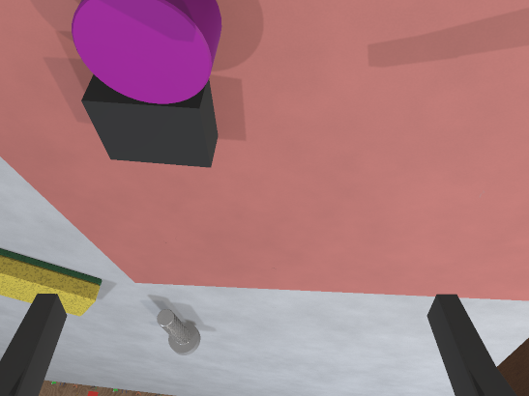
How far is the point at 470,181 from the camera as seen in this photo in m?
0.253

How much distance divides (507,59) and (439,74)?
0.025m

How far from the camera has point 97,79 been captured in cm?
20.8

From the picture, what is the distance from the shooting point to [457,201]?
0.891ft

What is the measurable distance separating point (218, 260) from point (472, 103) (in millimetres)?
245

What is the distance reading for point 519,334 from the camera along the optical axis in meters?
0.452

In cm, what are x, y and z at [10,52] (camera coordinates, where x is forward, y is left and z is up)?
(21.0, 12.1, 6.9)

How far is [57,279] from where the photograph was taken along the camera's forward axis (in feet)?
1.445

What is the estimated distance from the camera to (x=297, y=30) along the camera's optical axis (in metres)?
0.183

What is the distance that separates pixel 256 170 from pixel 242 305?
9.90 inches

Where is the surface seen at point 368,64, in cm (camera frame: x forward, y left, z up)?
(19.3, -4.5, 5.7)

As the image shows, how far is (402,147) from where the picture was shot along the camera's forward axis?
236 millimetres

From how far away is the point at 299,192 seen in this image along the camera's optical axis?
0.923 ft

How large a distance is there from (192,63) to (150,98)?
2.9 centimetres

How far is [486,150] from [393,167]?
4.6 centimetres

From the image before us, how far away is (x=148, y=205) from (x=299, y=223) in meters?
0.109

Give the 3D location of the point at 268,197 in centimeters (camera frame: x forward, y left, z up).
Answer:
(29.0, -0.3, 0.1)

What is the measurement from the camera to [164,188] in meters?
0.296
